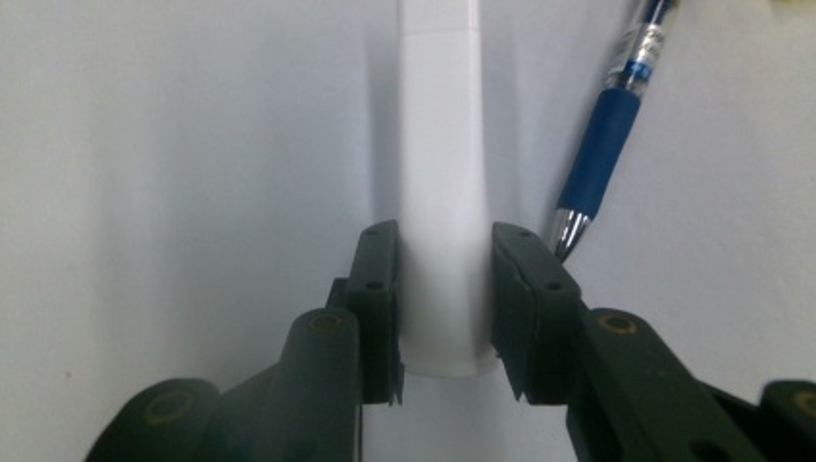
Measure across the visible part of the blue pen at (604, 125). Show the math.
True size ≈ 1.1 cm
Edges: (590, 120), (628, 134)
Size in the image = √((628 - 590)² + (134 - 120)²) = 40 px
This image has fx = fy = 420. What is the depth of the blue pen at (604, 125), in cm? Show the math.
Depth = focal length · true size / size in the image = 420 · 1.1 / 40 = 11.6 cm
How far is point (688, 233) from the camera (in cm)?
13.0
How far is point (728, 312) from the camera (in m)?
0.13
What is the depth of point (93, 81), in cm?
12.1
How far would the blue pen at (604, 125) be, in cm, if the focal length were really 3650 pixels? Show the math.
Depth = focal length · true size / size in the image = 3650 · 1.1 / 40 = 100.4 cm
